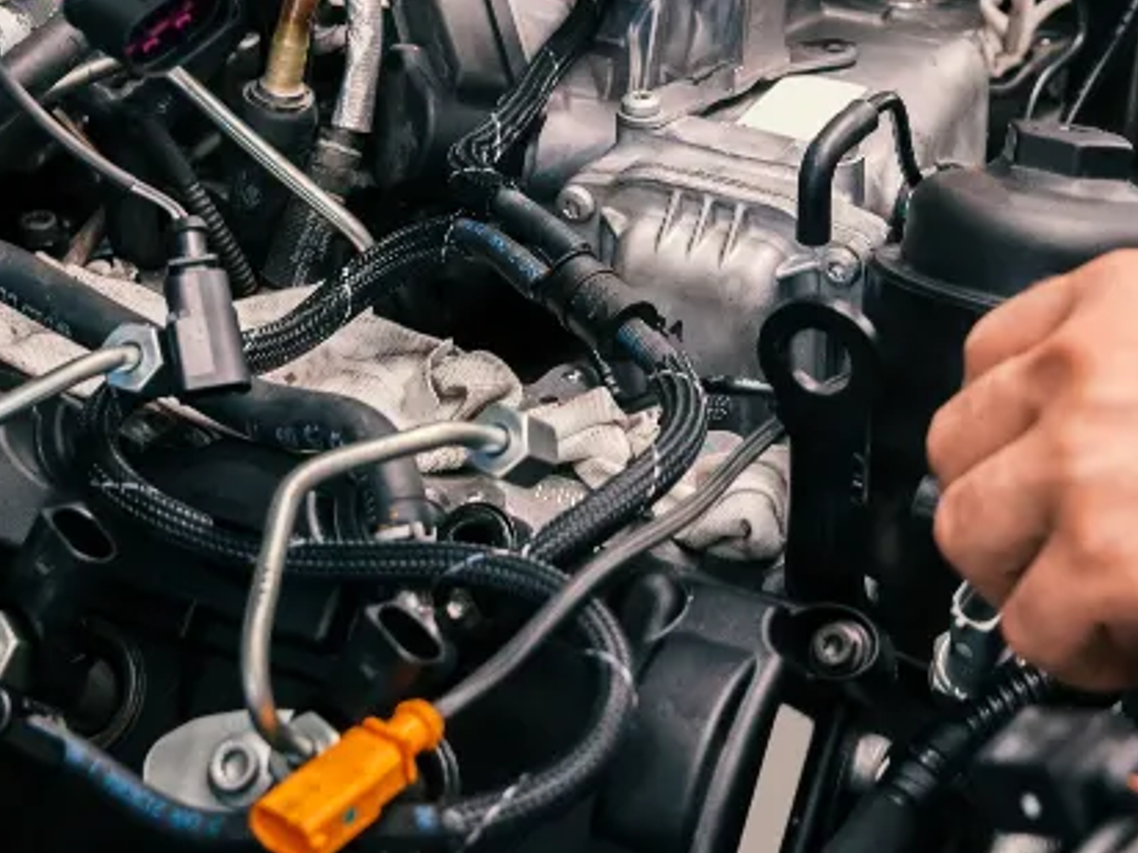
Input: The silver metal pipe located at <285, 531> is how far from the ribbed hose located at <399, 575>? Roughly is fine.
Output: About 4cm
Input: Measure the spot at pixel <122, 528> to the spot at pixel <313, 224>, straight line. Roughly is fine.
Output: About 14cm
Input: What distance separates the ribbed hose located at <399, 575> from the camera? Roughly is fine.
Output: About 95cm
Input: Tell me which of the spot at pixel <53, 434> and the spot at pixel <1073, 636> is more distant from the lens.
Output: The spot at pixel <53, 434>
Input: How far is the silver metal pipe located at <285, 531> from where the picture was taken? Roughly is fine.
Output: About 93cm
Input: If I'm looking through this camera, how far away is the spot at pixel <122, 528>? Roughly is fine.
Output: About 100cm
